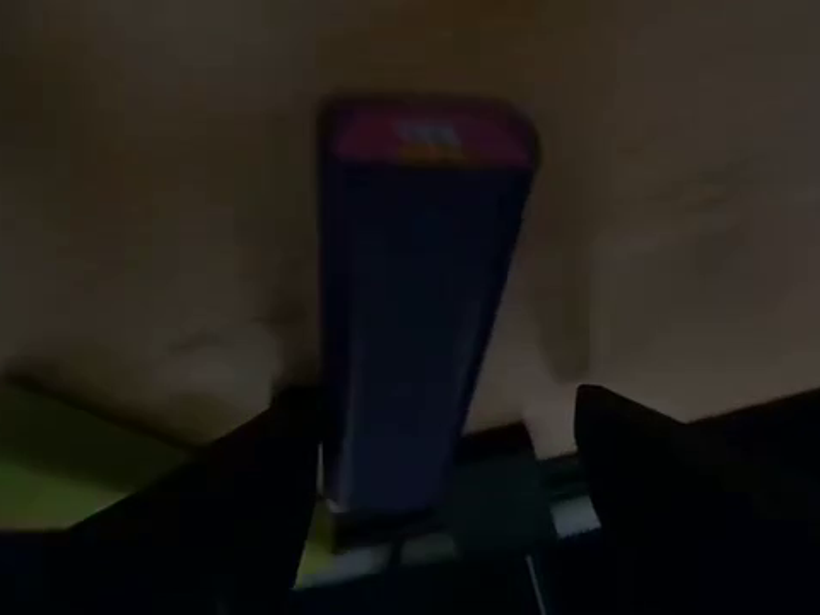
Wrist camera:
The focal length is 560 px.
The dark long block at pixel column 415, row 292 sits 4 centimeters from the gripper's fingertips.
